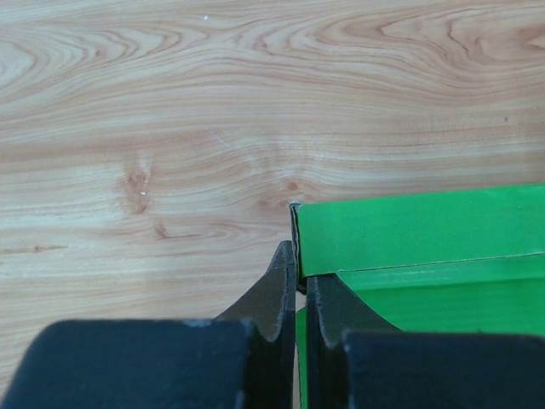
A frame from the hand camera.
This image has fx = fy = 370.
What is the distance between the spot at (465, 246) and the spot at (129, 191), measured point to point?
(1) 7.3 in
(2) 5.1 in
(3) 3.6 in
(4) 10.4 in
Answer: 1
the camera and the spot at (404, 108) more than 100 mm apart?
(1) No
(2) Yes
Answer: 2
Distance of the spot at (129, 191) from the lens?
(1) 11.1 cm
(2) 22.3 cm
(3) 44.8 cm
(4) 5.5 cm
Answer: 2
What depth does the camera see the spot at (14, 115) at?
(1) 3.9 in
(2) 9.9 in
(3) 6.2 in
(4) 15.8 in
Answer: 2
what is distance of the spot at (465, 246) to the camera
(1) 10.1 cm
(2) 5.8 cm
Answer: 1
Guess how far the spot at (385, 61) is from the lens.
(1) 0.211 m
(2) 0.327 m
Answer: 1
